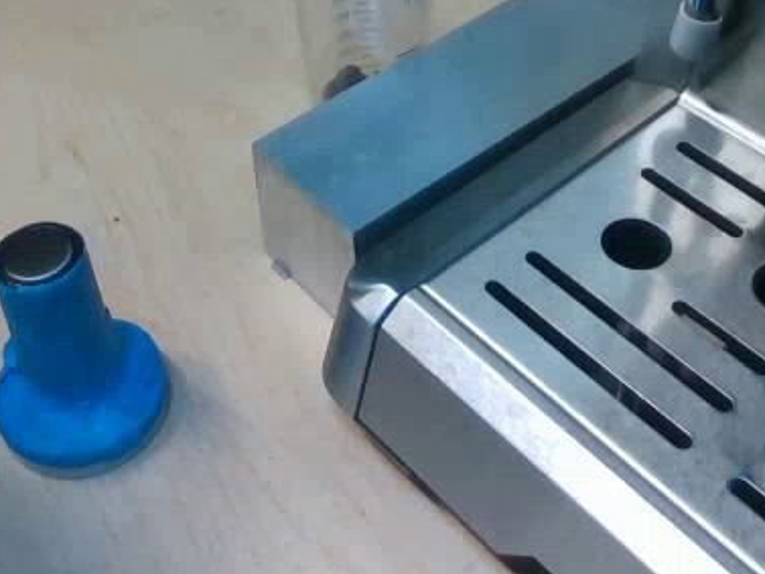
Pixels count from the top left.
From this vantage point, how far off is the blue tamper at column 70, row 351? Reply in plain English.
Along the camera's viewing axis, the blue tamper at column 70, row 351 is 339 mm out.
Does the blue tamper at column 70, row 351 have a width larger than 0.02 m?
Yes.
